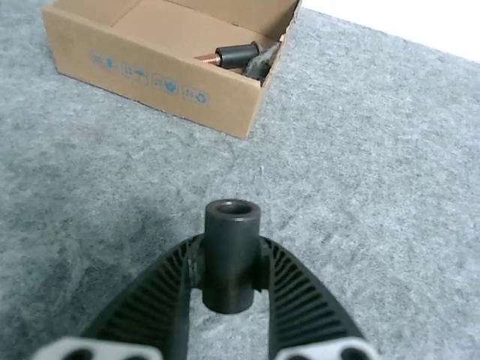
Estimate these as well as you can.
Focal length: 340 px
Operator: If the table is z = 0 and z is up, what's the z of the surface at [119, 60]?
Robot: Its height is 33 mm.
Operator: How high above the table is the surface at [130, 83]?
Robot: It's 17 mm up.
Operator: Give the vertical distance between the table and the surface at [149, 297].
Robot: Its height is 85 mm.
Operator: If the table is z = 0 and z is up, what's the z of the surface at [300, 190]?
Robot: Its height is 0 mm.
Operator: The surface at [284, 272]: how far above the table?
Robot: It's 83 mm up.
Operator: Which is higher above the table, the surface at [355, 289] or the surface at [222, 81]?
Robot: The surface at [222, 81] is higher.
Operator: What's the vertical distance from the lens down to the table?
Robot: It's 181 mm up.
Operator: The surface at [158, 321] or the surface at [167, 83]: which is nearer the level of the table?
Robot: It's the surface at [167, 83].
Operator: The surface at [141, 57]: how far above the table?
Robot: It's 42 mm up.
